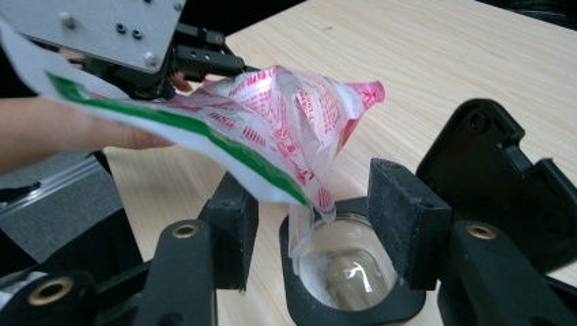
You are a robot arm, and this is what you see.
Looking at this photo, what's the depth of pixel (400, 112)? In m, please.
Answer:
About 0.346m.
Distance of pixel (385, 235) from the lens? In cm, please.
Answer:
About 9.0cm.
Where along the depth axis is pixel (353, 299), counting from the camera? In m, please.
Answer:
About 0.156m.
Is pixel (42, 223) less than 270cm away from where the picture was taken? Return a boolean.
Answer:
True
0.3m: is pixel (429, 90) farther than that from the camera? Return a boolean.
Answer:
True
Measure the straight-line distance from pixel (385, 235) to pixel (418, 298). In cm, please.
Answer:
About 8.5cm.
